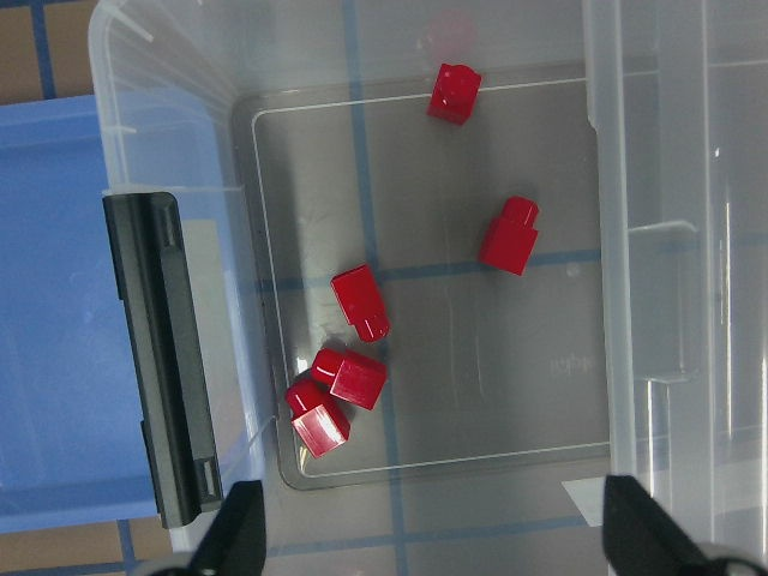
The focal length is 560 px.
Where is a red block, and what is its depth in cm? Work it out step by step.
Pixel: (510, 237)
Endpoints: (500, 267), (525, 198)
Apparent size = sqrt((525 - 500)^2 + (267 - 198)^2) = 73 px
True size ≈ 5.6 cm
Distance from the camera = focal length * true size / apparent size = 560 * 5.6 / 73 = 43.0 cm
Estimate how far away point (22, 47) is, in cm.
42.5
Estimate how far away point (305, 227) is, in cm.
44.8
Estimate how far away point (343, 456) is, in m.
0.477
